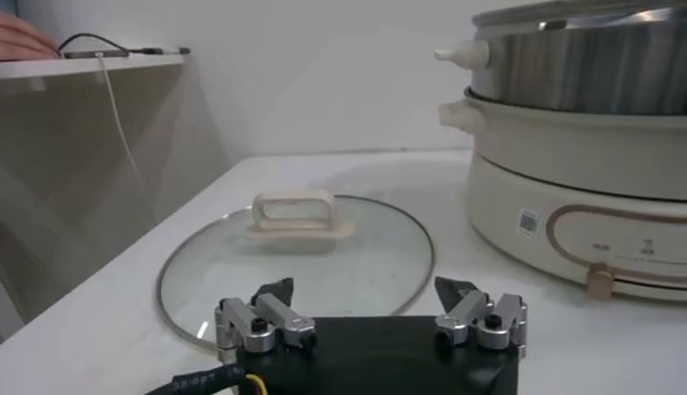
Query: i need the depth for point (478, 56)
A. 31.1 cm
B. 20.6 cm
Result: A.
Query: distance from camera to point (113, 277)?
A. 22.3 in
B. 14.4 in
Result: B.
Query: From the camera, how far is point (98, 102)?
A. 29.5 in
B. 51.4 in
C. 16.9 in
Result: A.
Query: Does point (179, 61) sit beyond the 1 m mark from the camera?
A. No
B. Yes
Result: A.
